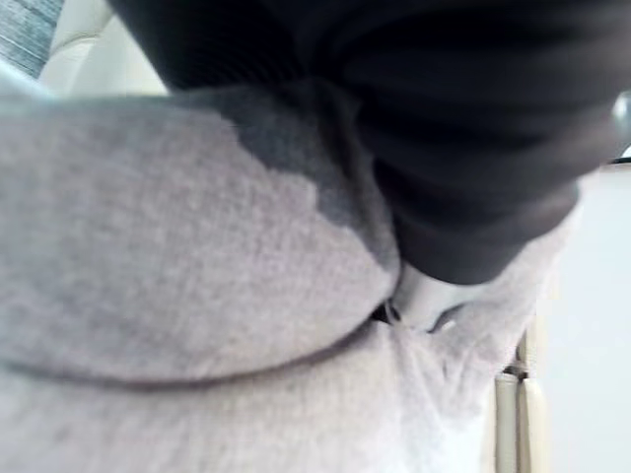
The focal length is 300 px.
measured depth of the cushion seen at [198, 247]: 6 cm.
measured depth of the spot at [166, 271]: 6 cm.
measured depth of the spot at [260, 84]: 6 cm.
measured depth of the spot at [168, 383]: 6 cm.
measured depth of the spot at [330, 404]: 7 cm.
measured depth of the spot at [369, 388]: 8 cm.
